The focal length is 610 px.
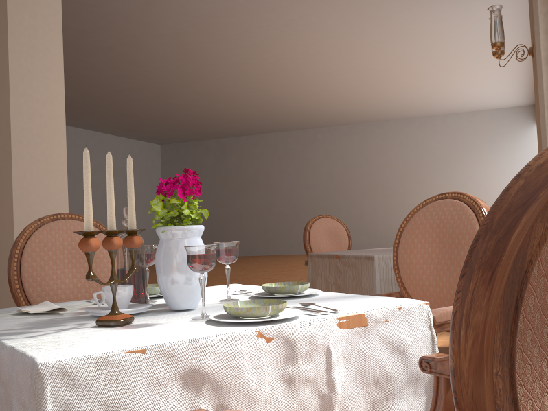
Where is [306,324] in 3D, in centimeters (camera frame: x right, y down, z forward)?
(6, 21, 106)

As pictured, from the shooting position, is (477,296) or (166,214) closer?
(477,296)

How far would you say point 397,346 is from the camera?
1177mm

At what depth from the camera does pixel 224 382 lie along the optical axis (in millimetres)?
956

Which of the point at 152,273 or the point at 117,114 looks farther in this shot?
the point at 117,114

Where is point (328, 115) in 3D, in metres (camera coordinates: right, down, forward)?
(1.55, -2.56, 17.30)

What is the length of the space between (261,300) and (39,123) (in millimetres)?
4678

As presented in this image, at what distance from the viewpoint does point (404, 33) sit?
1015cm

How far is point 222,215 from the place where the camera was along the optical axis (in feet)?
67.4

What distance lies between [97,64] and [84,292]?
9.90 meters

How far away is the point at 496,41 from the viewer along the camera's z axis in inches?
157

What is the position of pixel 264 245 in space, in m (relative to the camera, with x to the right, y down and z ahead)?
(-0.33, 1.33, 19.98)

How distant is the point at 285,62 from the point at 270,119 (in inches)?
237

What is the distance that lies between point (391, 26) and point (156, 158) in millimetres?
12987

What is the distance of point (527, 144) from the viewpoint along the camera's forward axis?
17.1 m

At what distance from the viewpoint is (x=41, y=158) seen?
530 cm

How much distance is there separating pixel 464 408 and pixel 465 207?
4.49 feet

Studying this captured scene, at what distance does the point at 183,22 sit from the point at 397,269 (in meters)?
7.93

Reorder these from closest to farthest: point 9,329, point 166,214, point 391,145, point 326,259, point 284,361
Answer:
1. point 284,361
2. point 9,329
3. point 166,214
4. point 326,259
5. point 391,145

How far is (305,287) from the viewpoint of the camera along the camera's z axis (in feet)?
4.69

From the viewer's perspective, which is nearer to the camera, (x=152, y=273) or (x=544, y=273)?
(x=544, y=273)

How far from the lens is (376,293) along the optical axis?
3.15 m

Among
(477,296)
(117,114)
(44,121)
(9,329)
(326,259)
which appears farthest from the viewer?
(117,114)
